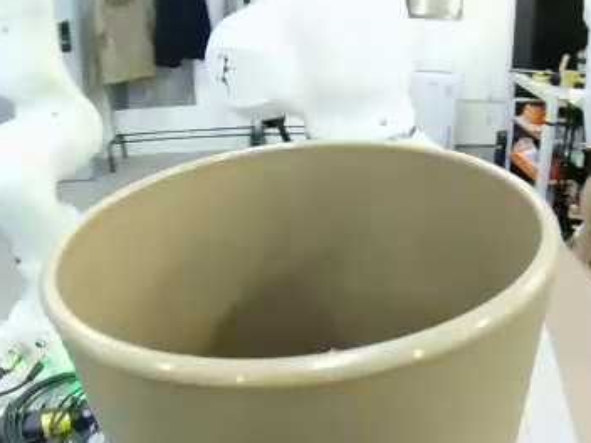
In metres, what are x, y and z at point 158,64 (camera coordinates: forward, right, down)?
(3.918, -0.908, -1.060)

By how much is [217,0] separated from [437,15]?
1455 millimetres

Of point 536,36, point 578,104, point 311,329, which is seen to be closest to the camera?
point 311,329

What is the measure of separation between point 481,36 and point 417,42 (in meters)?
0.455

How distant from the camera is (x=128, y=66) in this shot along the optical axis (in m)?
3.852

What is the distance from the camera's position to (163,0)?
371.1 cm

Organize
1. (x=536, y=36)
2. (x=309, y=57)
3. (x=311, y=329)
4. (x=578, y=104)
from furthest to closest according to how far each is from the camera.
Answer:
(x=536, y=36), (x=578, y=104), (x=309, y=57), (x=311, y=329)

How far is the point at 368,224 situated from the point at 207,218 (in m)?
0.033

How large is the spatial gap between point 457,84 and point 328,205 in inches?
165.51

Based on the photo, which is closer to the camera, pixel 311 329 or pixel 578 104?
pixel 311 329

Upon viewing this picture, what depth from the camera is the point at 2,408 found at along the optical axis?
76.1 cm

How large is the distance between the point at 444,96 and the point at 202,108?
65.68 inches

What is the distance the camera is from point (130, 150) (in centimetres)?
435.8

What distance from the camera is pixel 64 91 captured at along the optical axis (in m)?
0.764

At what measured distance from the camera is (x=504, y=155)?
11.334ft

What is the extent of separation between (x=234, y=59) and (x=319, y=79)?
7.3 centimetres

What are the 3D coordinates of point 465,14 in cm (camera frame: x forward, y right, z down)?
(390.8, 113.9, -144.6)

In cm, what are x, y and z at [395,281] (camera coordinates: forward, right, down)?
(12.8, 2.1, 1.3)

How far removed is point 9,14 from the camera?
66.2 centimetres

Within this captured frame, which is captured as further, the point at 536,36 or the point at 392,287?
the point at 536,36

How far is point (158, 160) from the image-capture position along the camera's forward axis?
423.3 cm

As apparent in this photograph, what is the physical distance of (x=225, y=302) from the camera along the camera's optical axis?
130 millimetres

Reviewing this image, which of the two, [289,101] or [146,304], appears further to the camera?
[289,101]
